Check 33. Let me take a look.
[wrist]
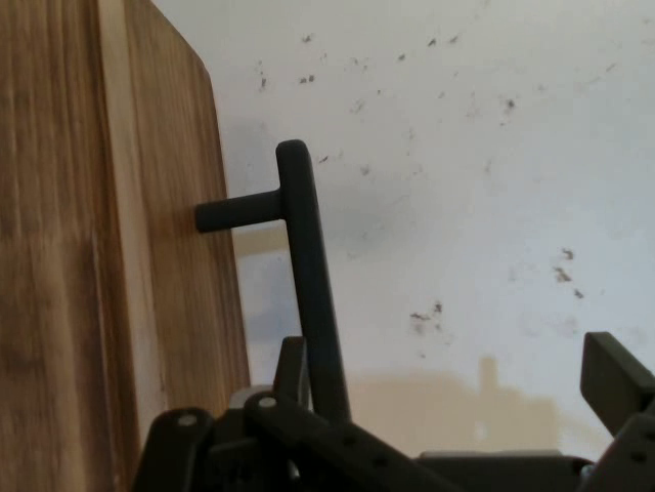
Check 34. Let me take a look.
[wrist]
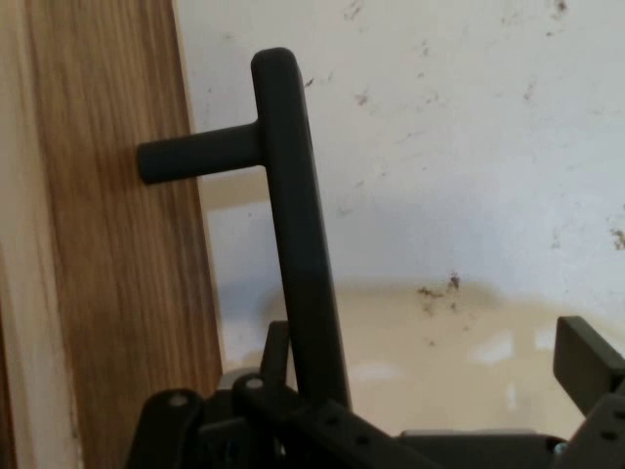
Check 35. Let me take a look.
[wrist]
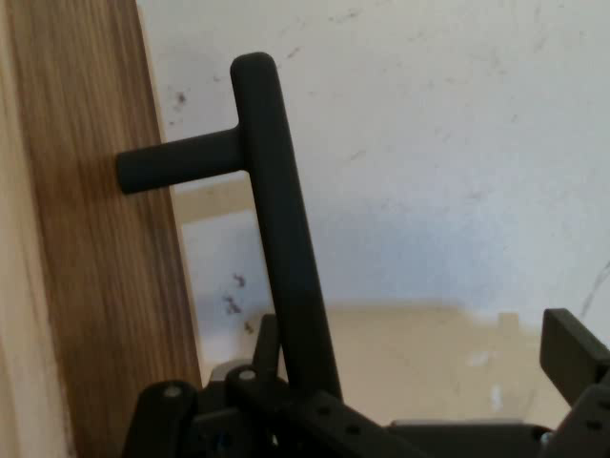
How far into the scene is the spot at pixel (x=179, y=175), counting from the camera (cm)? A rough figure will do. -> Roughly 18 cm.
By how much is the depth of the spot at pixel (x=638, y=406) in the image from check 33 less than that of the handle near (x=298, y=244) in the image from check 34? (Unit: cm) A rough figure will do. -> 4 cm.
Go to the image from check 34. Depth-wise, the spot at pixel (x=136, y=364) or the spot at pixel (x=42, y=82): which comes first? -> The spot at pixel (x=42, y=82).
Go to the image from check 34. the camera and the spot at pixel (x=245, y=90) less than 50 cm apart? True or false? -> True.
